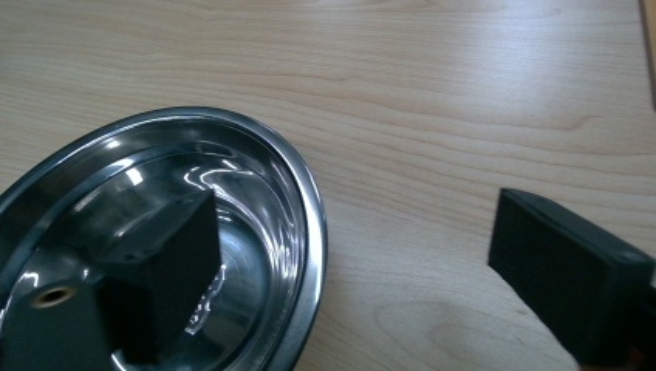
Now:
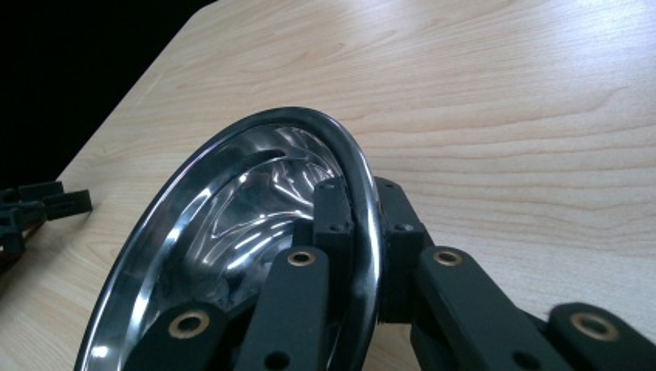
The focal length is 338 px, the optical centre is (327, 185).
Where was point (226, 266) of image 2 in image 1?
hidden
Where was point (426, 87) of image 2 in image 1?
[415, 67]
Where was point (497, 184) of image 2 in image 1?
[480, 181]
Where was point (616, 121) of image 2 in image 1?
[589, 145]
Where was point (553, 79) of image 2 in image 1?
[538, 92]
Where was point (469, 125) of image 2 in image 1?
[457, 117]
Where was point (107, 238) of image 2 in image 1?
out of view
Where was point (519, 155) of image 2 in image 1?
[503, 157]
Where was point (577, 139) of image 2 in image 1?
[556, 154]
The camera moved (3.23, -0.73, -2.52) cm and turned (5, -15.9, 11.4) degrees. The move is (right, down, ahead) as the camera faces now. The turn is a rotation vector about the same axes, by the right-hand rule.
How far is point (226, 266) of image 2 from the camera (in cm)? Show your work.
Same point in image 1: hidden, so can't triangulate
Estimated depth ≈ 16.3 cm
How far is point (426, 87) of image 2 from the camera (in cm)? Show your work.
Same point in image 1: (415, 67)
Lens distortion: small
With the camera's turn undone = (415, 67) rotated by (-5, 15.9, -11.4) degrees = (495, 63)
Parallax in x = 495 - 426 = 69 px
Pixels from centre = 495 - 327 = 168 px
Depth = (focal length * move right - pixels from centre * move ahead) / parallax = (338 * 3.23 - 168 * (-2.52)) / 69 = (1091.74 - (-423.36)) / 69 = 1515.1 / 69 = 22.0 cm
